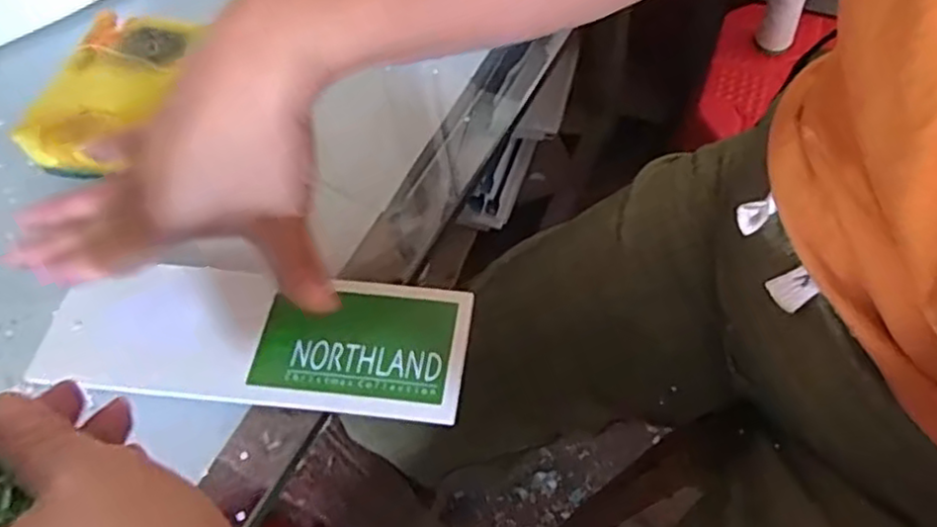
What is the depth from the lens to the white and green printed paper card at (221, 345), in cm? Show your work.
Edges: (52, 316), (466, 356)
Real size parallel to the image plane ≈ 20.0 cm
Size in pixels = √((466 − 52)² + (356 − 316)²) = 416 px
Focal length ≈ 690 px
Distance from the camera = focal length × real size / size in pixels = 690 × 20.0 / 416 = 33.2 cm
